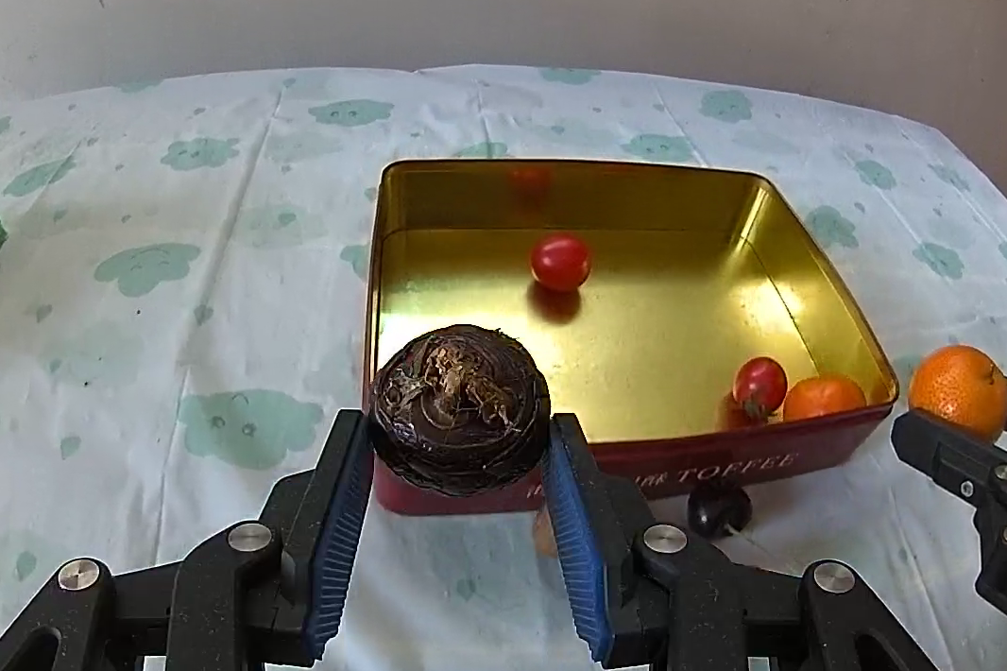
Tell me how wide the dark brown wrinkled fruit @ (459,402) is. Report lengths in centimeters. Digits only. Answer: 3.6
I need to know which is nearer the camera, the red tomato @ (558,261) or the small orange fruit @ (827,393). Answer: small orange fruit
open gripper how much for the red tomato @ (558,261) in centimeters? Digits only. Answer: 3.1
